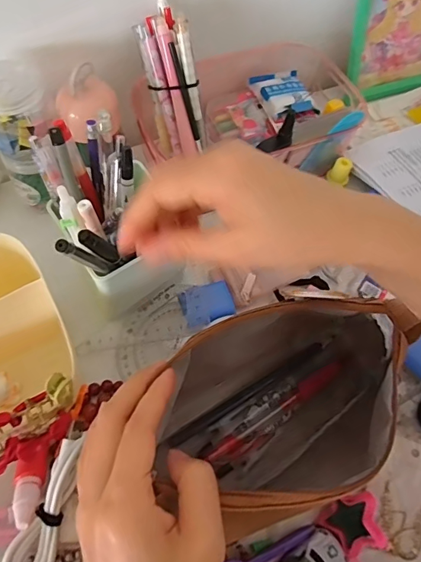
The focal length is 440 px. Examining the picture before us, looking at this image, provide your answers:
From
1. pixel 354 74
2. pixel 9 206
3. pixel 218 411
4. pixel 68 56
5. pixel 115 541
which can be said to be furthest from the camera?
pixel 354 74

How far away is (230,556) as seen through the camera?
0.309 metres

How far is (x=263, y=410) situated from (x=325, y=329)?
0.084 meters

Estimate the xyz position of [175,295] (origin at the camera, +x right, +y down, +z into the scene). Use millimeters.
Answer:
(-31, 11, 380)

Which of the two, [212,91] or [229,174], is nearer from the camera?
[229,174]

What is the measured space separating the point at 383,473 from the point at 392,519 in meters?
0.027

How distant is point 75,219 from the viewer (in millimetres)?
279

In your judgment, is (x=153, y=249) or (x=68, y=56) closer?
(x=153, y=249)

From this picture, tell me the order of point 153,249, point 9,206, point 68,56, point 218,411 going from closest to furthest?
1. point 153,249
2. point 218,411
3. point 68,56
4. point 9,206

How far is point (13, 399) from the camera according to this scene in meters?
0.337

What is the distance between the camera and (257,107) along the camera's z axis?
0.475 m

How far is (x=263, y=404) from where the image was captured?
0.337 metres

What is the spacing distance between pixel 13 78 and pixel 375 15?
39.2cm

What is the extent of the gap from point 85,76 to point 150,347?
0.232 metres

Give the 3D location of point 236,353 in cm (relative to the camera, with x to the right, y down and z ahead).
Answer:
(1.8, 5.1, 33.0)

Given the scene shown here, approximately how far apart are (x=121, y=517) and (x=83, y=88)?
1.033 feet

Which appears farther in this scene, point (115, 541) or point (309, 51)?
point (309, 51)

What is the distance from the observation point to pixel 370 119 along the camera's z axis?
0.512 metres

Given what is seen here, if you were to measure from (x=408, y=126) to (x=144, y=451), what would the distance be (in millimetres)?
477

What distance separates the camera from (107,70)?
1.309ft

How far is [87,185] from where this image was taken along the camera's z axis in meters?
0.334

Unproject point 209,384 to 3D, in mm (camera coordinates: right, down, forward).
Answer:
(-1, 74, 332)

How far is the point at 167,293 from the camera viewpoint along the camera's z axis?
0.378 m
